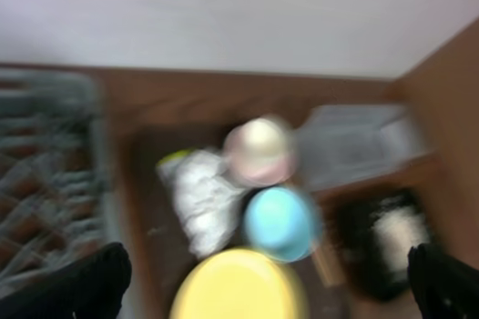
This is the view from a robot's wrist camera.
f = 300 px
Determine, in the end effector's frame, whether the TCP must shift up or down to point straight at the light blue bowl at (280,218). down
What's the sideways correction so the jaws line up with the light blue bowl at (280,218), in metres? 0.026m right
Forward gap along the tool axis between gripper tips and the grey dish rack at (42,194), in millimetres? 240mm
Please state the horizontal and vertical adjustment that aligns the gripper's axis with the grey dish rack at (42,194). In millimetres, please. 284mm left, then 136mm down
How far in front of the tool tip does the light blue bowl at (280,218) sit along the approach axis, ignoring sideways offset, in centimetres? 35.2cm
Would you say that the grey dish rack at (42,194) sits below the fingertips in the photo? no
